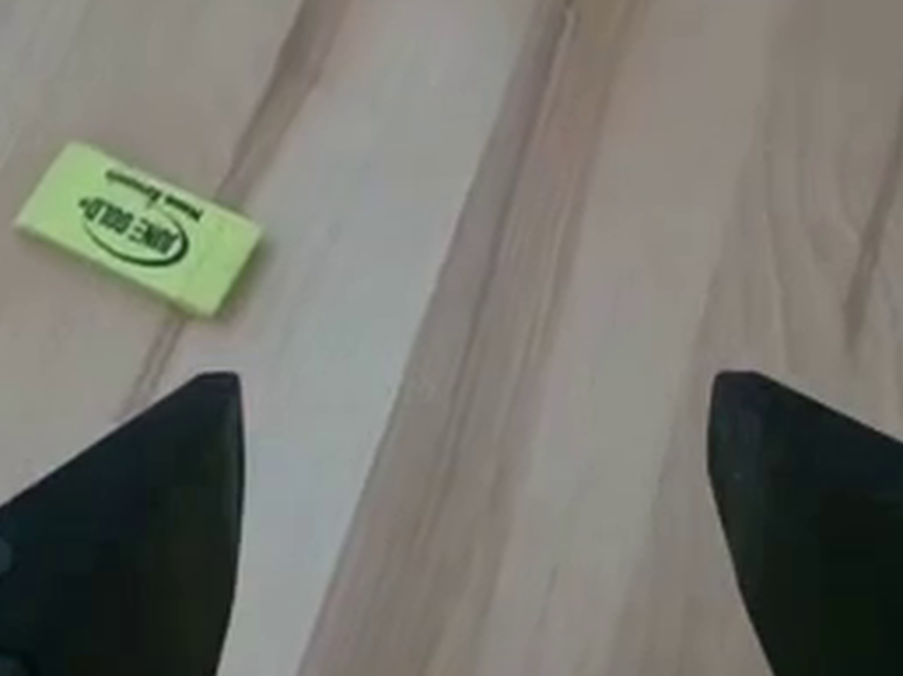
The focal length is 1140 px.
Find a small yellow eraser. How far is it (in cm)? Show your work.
Position in the image: (110, 215)
Edges: (117, 271), (160, 183)
Apparent size = √((160 − 117)² + (271 − 183)²) = 98 px
Actual size ≈ 1.9 cm
Distance = focal length × actual size ÷ apparent size = 1140 × 1.9 ÷ 98 = 22.1 cm
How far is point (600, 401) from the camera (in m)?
0.195
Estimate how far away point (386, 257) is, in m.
0.212
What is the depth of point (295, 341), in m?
0.208
